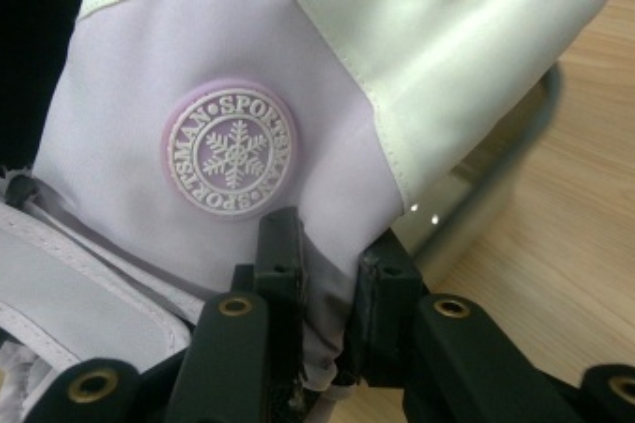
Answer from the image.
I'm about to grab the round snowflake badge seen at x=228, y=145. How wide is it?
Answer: 2.6 cm.
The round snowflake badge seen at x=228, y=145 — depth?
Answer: 8.5 cm.
